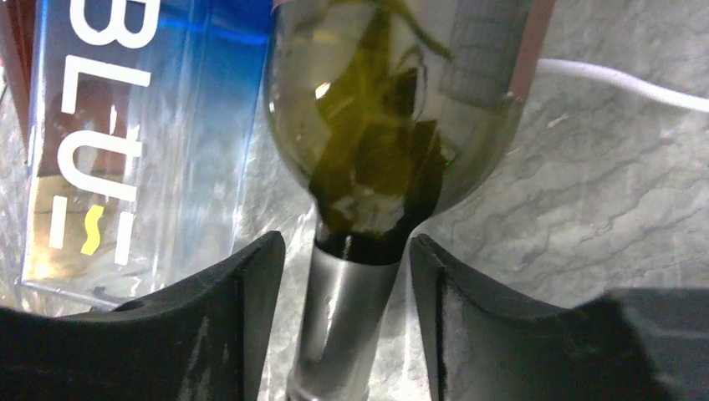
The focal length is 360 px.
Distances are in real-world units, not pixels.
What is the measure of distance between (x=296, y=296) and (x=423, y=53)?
0.133 metres

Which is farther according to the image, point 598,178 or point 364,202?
point 598,178

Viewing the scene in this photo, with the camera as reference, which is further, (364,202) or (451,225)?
(451,225)

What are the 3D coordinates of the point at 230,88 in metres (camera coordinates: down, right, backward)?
(-0.042, -0.050, -0.138)

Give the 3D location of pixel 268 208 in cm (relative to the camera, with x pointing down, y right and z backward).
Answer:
(0.5, -4.7, -18.4)

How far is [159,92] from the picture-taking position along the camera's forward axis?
11.7cm

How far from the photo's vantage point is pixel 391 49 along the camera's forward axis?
0.299 ft

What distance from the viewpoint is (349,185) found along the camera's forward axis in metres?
0.102

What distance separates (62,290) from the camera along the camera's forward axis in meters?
0.131

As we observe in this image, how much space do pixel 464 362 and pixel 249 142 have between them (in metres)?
0.144

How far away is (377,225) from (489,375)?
51 mm

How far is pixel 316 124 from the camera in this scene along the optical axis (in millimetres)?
99

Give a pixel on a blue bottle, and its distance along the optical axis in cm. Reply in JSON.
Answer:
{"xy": [125, 124], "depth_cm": 11.9}

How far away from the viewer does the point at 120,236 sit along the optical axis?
0.410ft

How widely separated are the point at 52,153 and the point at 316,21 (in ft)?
0.340

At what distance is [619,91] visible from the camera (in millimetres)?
120

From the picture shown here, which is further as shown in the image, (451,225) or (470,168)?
(451,225)

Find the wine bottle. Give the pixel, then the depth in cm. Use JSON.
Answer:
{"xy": [393, 109], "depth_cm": 9.5}

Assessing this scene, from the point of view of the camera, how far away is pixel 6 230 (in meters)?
0.299
